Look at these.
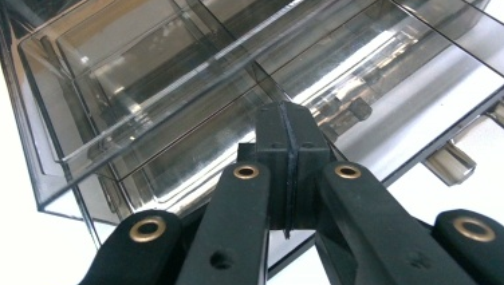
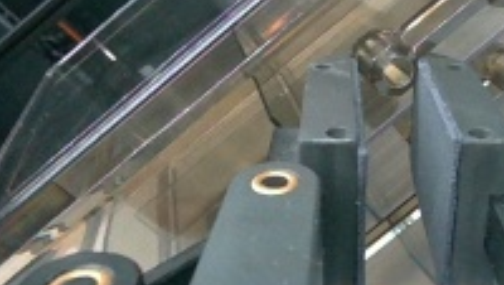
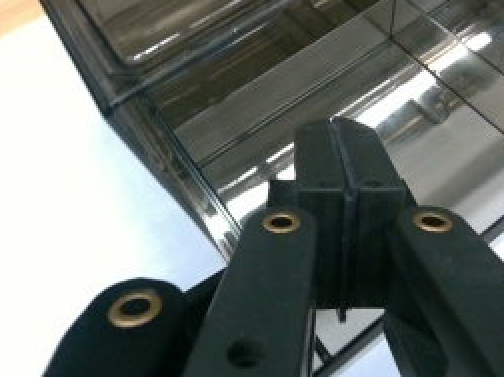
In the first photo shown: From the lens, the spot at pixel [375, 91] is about 18.9 cm away.
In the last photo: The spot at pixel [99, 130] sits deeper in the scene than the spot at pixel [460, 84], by 3.4 cm.
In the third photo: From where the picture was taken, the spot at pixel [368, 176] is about 8.5 cm away.
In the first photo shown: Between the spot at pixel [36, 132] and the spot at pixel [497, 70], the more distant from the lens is the spot at pixel [497, 70].
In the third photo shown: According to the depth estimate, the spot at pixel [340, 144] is 10.0 cm from the camera.
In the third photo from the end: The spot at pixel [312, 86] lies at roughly 19.8 cm from the camera.
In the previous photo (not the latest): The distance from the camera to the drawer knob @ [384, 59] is 11.1 cm.
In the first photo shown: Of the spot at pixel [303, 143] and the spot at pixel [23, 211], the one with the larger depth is the spot at pixel [23, 211].
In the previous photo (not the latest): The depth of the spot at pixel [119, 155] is 12.6 cm.
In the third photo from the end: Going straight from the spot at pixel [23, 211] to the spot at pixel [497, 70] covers 33.3 cm.
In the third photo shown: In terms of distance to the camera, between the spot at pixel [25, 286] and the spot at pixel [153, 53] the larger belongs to the spot at pixel [25, 286].
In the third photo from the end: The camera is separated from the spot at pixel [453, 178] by 15.5 cm.
